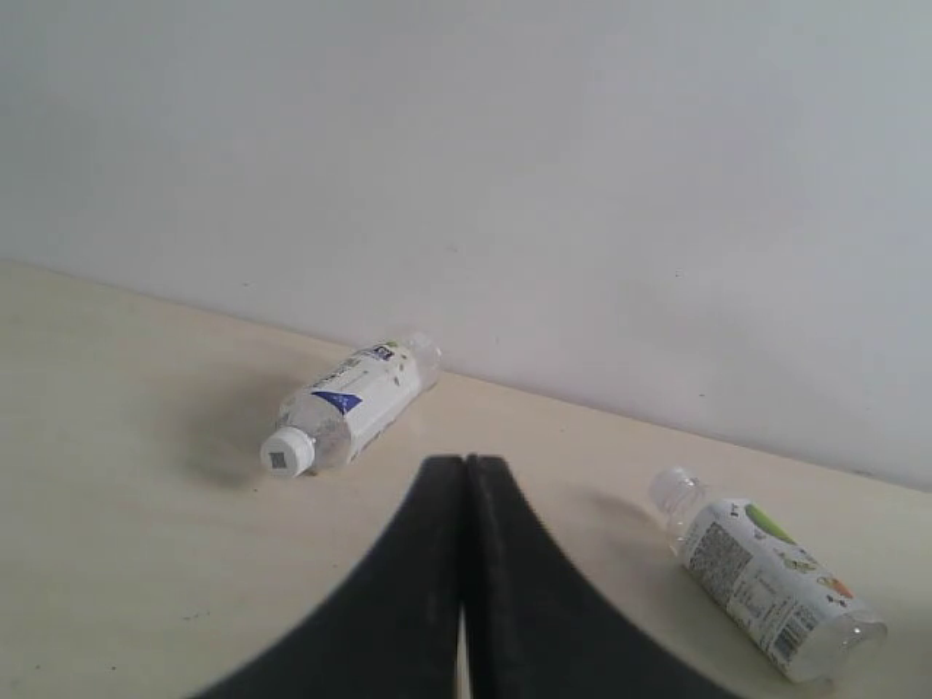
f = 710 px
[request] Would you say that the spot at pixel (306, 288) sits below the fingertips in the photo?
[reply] No
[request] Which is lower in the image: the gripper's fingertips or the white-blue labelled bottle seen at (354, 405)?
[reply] The gripper's fingertips
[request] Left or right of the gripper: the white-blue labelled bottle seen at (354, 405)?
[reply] left
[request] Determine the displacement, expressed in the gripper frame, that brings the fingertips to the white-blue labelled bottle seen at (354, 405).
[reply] Left: 3.0in, down: 6.1in, forward: 13.1in
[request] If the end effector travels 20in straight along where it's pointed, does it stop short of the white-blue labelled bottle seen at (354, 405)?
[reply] No
